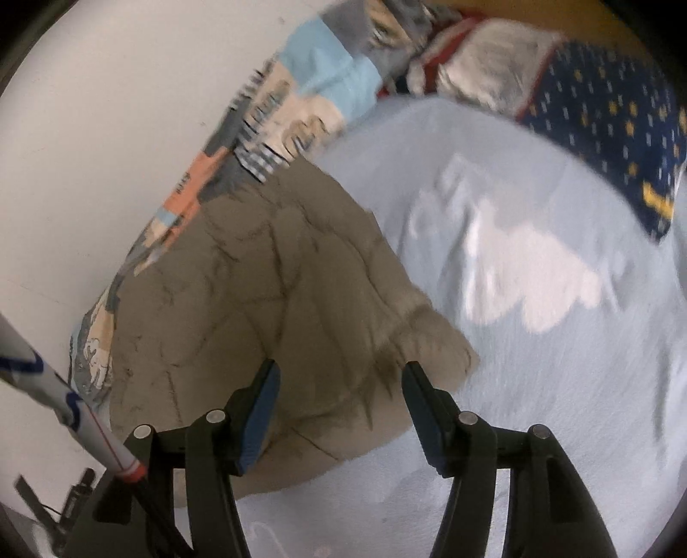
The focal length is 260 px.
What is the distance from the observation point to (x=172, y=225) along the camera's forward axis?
50.4 cm

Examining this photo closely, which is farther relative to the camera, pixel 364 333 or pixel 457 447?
pixel 364 333

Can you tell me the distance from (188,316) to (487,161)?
0.39m

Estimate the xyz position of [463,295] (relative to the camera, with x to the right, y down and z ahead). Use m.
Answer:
(0.104, 0.001, 0.206)

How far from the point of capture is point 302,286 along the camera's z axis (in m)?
0.20

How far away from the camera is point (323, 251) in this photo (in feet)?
0.68

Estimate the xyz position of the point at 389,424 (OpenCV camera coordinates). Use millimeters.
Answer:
(33, 87, 160)

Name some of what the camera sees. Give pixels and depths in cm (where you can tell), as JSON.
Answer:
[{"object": "red-and-white knit", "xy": [485, 64]}, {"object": "navy starred pillow", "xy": [610, 121]}, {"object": "jacket", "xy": [266, 301], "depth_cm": 21.4}]

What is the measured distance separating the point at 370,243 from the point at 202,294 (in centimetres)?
17.1

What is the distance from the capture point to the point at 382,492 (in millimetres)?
172

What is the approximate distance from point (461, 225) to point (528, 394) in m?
0.17

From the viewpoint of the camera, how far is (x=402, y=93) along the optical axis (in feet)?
1.43

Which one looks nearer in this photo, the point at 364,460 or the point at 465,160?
the point at 364,460

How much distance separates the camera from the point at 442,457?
0.203ft

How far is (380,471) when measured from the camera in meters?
0.18

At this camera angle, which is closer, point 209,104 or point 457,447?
point 457,447

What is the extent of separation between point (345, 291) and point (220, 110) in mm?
888

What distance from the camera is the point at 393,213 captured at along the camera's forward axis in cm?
29.3
